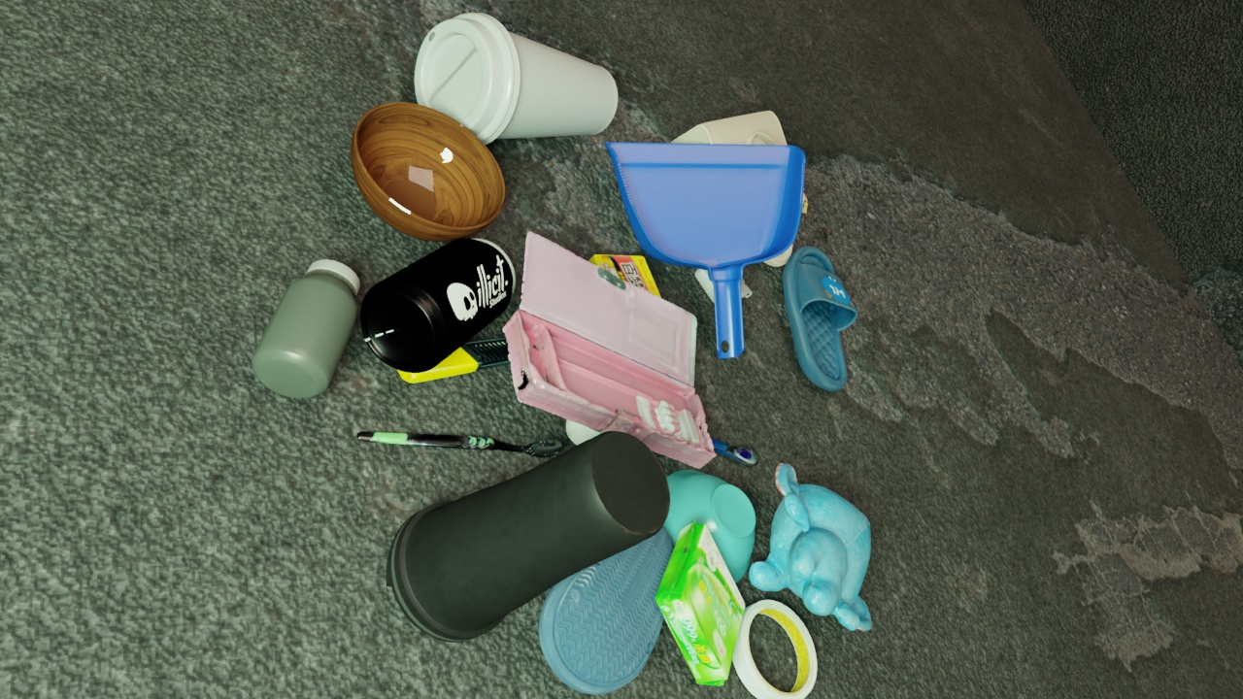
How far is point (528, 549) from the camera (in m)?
0.58
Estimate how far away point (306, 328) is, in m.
0.67
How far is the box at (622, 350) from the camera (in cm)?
84.2
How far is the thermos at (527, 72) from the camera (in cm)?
97.0
